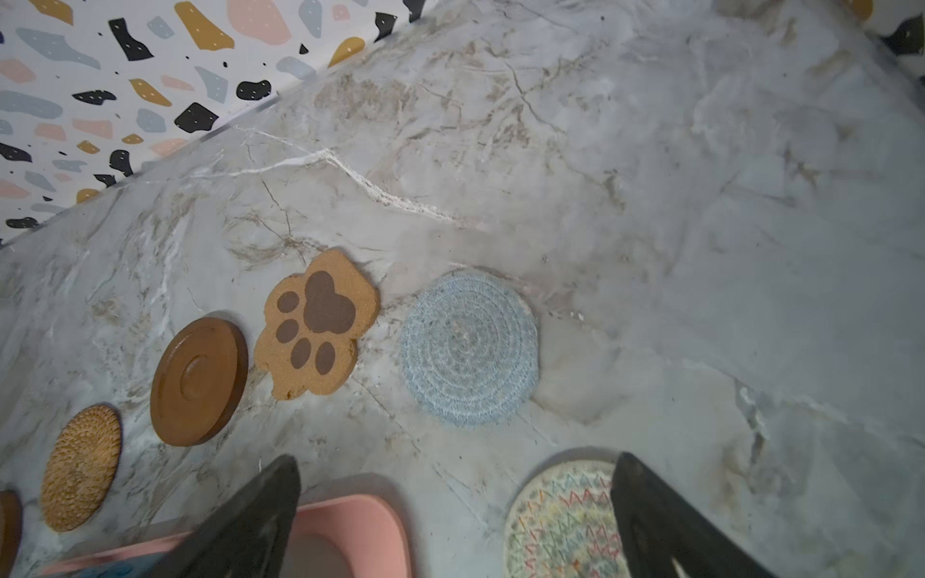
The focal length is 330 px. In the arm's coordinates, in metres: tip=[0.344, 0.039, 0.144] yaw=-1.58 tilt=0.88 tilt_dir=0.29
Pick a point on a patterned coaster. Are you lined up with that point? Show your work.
Patterned coaster: pixel (470, 366)
Spot straight below the gripper: (524, 445)
Error right in the image ≈ -0.034 m
Error up in the image ≈ 0.047 m
Image right, in the arm's axes = (cos(yaw), sin(yaw)) = (cos(-1.58), sin(-1.58)) = (-0.009, -1.000)
Image up, in the arm's axes = (-sin(yaw), cos(yaw)) = (1.000, -0.009)
Move = error right × image right + error up × image up = -0.034 × (-0.009, -1.000) + 0.047 × (1.000, -0.009) = (0.047, 0.034) m
New position = tip + move = (0.344, 0.039) + (0.047, 0.034) = (0.391, 0.073) m
Distance to move = √(0.047² + 0.034²) = 0.058 m
Lined up (within 0.02 m)? 0.058 ≥ 0.02, so no
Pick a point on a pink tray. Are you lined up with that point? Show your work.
Pink tray: pixel (354, 520)
Spot straight below the gripper: (524, 445)
Error right in the image ≈ -0.118 m
Error up in the image ≈ -0.047 m
Image right, in the arm's axes = (cos(yaw), sin(yaw)) = (cos(-1.58), sin(-1.58)) = (-0.009, -1.000)
Image up, in the arm's axes = (-sin(yaw), cos(yaw)) = (1.000, -0.009)
Move = error right × image right + error up × image up = -0.118 × (-0.009, -1.000) + (-0.047) × (1.000, -0.009) = (-0.046, 0.118) m
New position = tip + move = (0.344, 0.039) + (-0.046, 0.118) = (0.298, 0.157) m
Distance to move = √((-0.046)² + 0.118²) = 0.127 m
Lined up (within 0.02 m)? 0.127 ≥ 0.02, so no
